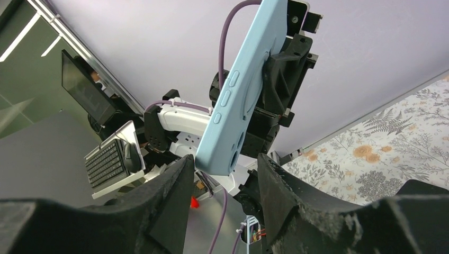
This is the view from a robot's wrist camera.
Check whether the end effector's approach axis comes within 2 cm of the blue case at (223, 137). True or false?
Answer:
True
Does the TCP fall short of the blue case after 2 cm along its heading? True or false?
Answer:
False
